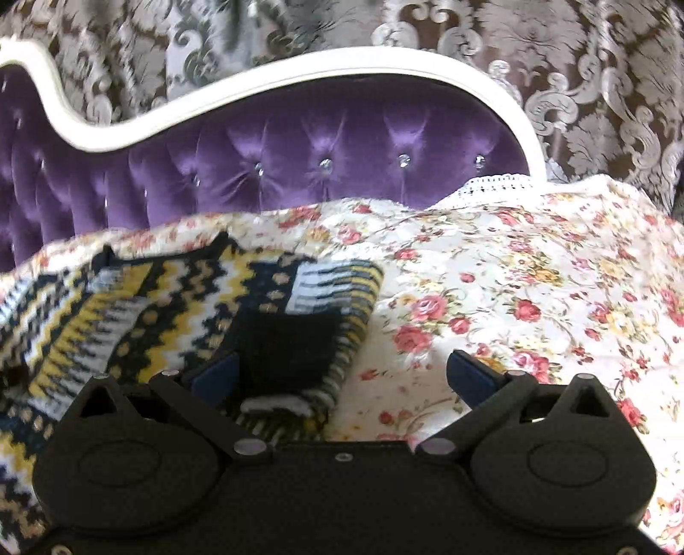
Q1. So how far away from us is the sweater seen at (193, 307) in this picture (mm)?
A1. 197

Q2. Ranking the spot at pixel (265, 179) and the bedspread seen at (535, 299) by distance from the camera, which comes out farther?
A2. spot at pixel (265, 179)

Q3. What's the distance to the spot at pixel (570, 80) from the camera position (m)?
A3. 0.282

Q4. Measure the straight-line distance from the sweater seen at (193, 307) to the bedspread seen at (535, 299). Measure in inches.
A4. 9.3

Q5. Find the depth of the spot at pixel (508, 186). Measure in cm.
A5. 34.7

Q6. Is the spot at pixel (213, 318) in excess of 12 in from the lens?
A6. no

